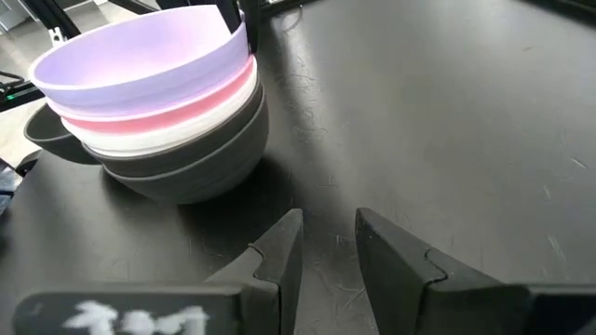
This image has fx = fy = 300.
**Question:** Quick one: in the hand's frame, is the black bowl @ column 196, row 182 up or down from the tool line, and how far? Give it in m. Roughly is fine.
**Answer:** In the gripper's own frame, the vertical correction needed to align with the black bowl @ column 196, row 182 is 0.03 m down.

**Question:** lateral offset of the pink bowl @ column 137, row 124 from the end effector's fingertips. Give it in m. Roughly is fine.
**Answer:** Around 0.10 m to the left.

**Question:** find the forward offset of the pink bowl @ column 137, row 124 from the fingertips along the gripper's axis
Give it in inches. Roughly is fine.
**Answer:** Close to 3 in.

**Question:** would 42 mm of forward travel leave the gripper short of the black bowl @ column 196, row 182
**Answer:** yep

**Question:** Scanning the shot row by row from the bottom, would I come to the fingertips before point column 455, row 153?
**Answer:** Yep.

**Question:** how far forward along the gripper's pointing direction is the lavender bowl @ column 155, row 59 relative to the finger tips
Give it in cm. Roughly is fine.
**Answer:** 19 cm ahead.

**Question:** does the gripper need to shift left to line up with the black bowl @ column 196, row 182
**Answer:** yep

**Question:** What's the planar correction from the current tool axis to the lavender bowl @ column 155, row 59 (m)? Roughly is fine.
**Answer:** It's 0.14 m to the left and 0.05 m up in the gripper's frame.

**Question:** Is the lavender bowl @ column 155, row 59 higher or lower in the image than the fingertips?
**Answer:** In the image, the lavender bowl @ column 155, row 59 appears higher than the fingertips.

